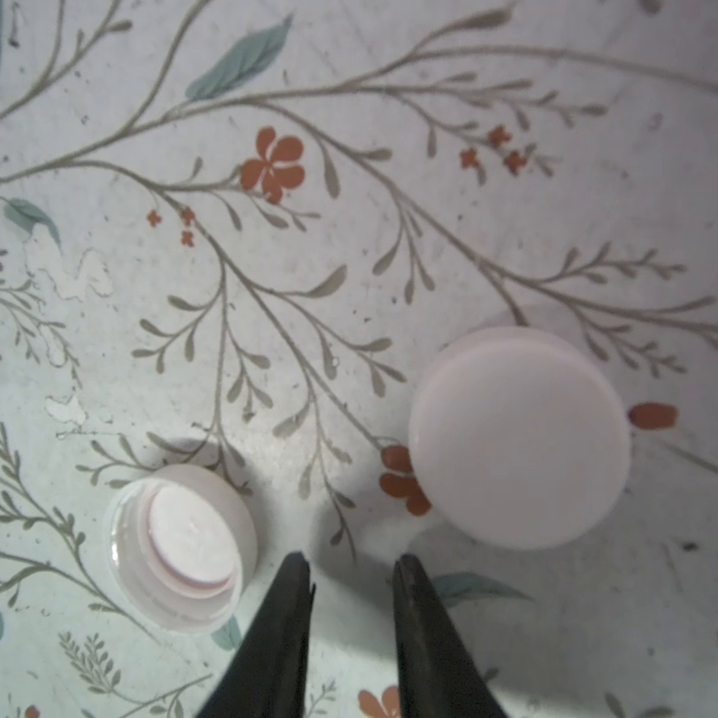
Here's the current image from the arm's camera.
Operator: Report fingertip-to-white cap at column 182, row 532 range. I need it in centimetres. No need to be exact.
Robot: 5 centimetres
